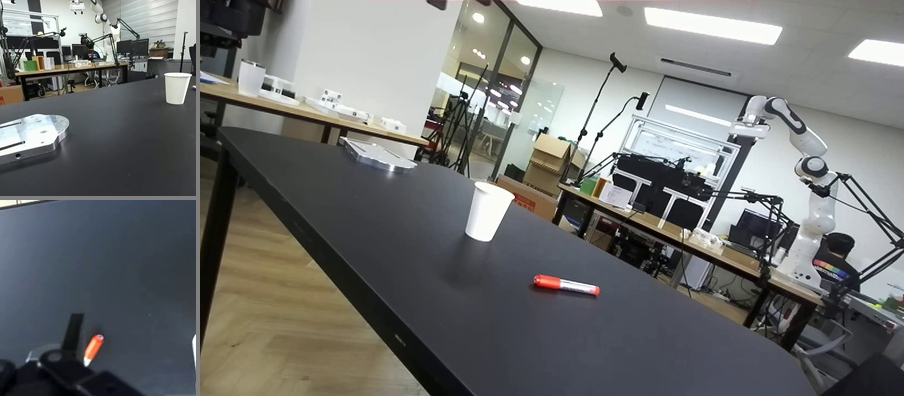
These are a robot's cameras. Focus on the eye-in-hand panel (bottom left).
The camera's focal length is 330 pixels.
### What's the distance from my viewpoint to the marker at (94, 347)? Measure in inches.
Roughly 22.4in from the viewpoint.

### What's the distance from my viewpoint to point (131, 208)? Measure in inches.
Roughly 18.5in from the viewpoint.

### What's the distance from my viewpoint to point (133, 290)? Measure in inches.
Roughly 21.0in from the viewpoint.

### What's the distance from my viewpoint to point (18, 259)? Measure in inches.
Roughly 20.5in from the viewpoint.

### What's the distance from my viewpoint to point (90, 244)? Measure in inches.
Roughly 19.7in from the viewpoint.

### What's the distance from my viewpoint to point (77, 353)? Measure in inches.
Roughly 5.3in from the viewpoint.

